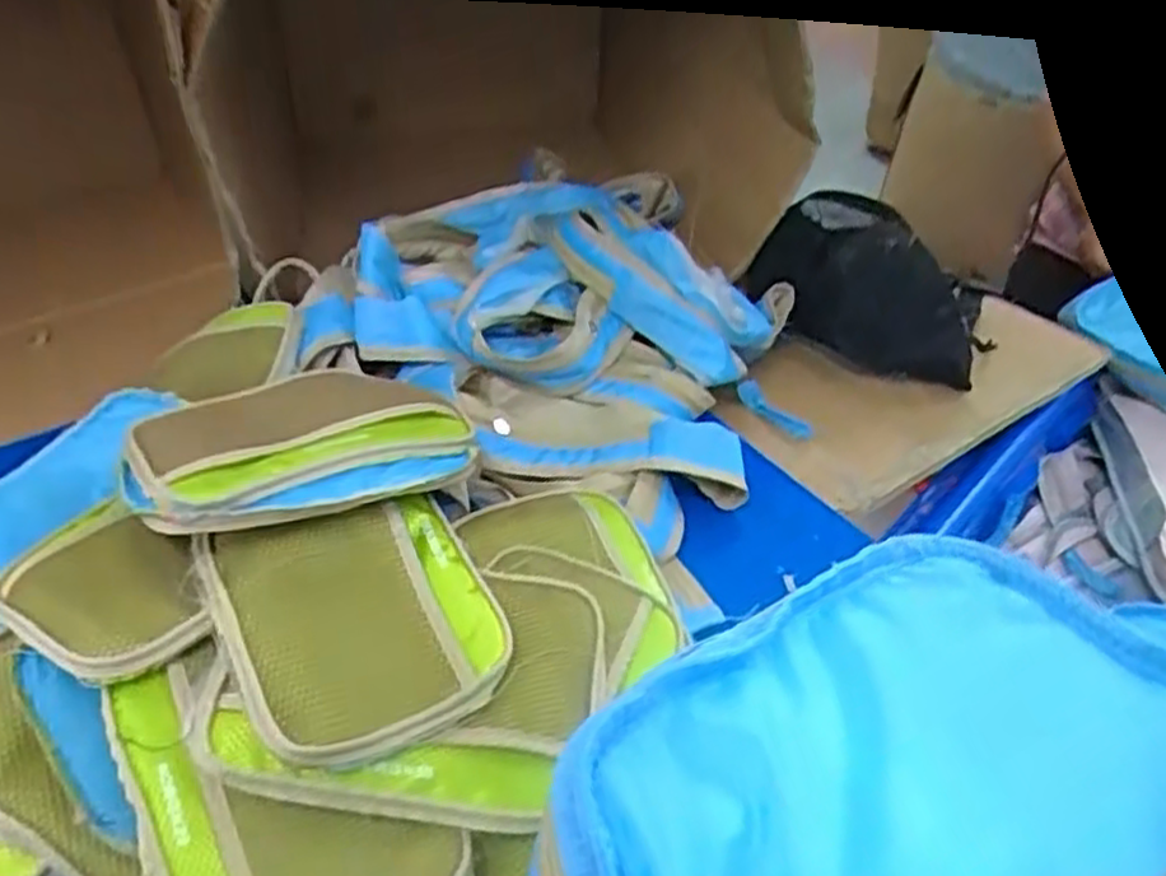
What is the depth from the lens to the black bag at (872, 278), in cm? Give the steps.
Edge pixels: (743, 273), (970, 388)
Physical span across the line of sight ≈ 25.8 cm
Span in pixels = √((970 − 743)² + (388 − 273)²) = 254 px
Focal length ≈ 890 px
Depth = focal length × physical span ÷ span in pixels = 890 × 25.8 ÷ 254 = 90.4 cm
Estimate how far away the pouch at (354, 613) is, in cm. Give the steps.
Edge pixels: (232, 672), (493, 592)
Physical span across the line of sight ≈ 14.6 cm
Span in pixels = √((493 − 232)² + (672 − 592)²) = 273 px
Depth = focal length × physical span ÷ span in pixels = 890 × 14.6 ÷ 273 = 47.6 cm
